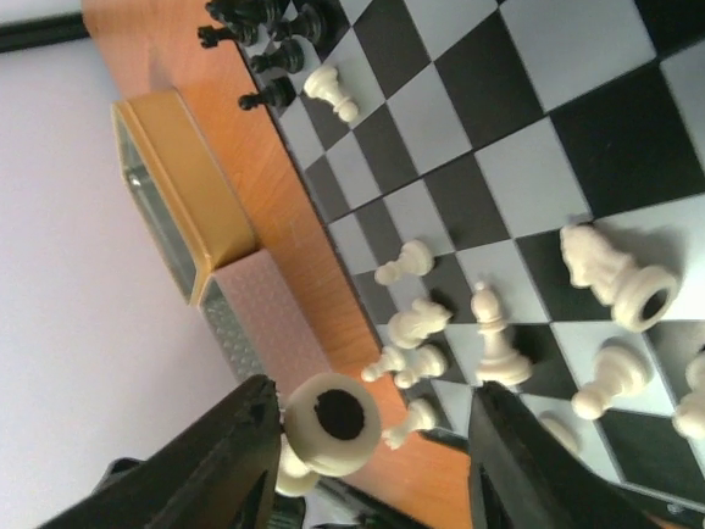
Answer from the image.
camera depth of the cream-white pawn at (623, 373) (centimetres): 13.7
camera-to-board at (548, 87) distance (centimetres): 12.8
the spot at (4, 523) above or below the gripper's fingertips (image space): below
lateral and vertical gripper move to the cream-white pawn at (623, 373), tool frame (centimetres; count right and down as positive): (7.1, 2.6)
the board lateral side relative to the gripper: right
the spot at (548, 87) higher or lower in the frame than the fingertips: higher
